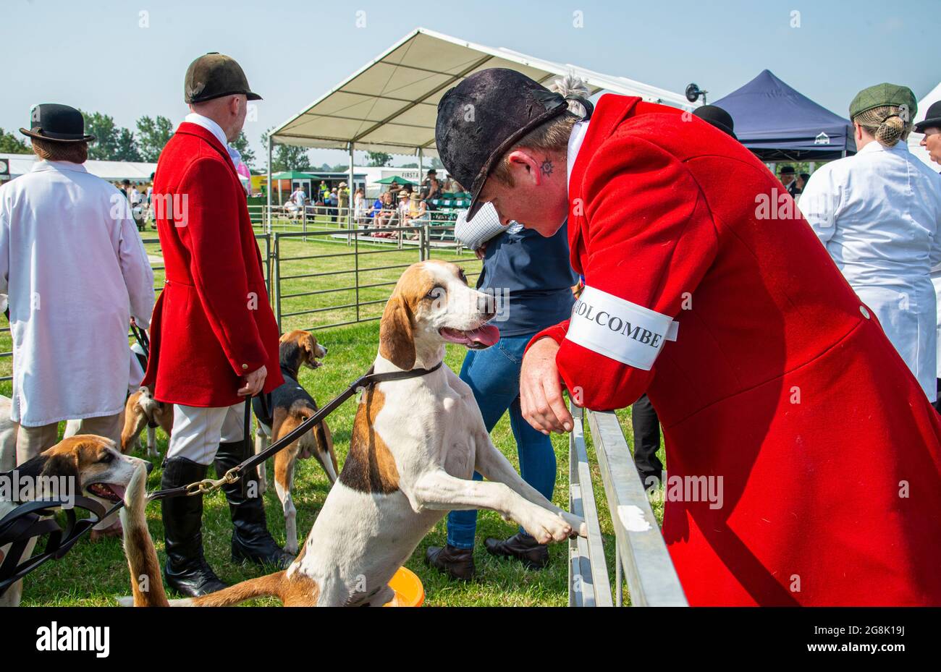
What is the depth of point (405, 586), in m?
3.176
